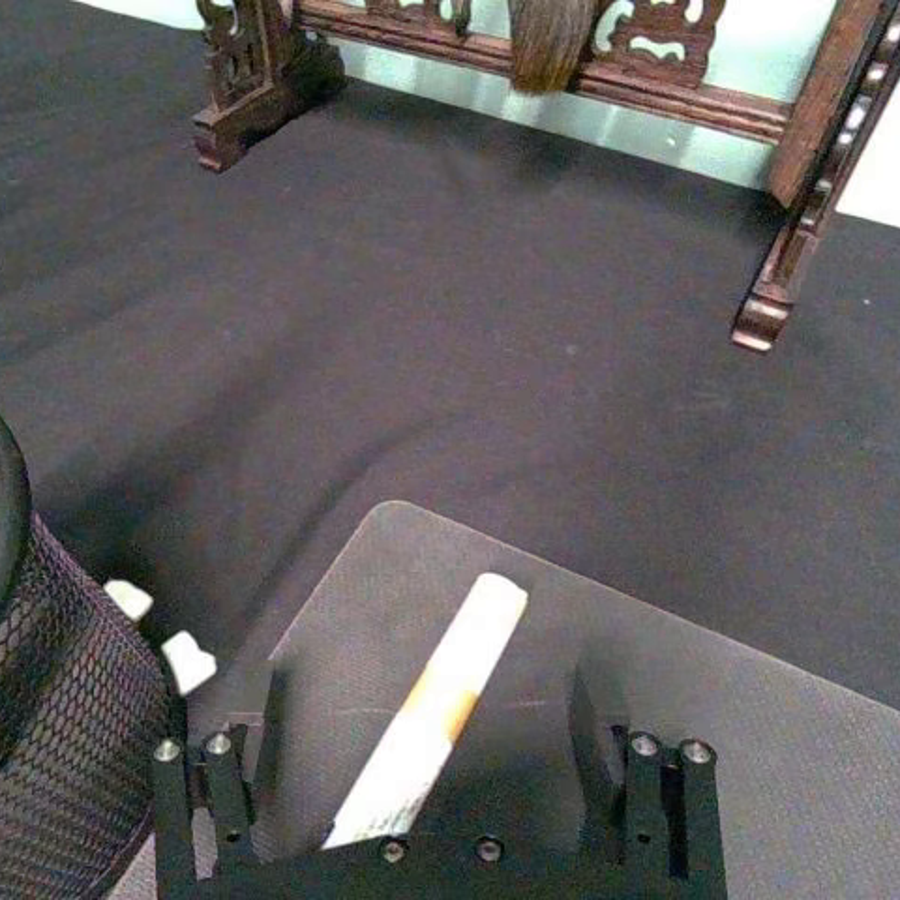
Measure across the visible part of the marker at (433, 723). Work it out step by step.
Physical size ≈ 1.6 cm
Edges: (401, 705), (458, 737)
Size in the image = √((458 − 401)² + (737 − 705)²) = 65 px
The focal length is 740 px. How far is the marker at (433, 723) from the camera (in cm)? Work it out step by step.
Depth = focal length × physical size / size in the image = 740 × 1.6 / 65 = 18.2 cm
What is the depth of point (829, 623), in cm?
19.4
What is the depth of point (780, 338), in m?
0.260
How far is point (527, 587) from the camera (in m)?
0.204
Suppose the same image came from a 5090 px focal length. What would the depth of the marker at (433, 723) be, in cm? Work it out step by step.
Depth = focal length × physical size / size in the image = 5090 × 1.6 / 65 = 125.3 cm
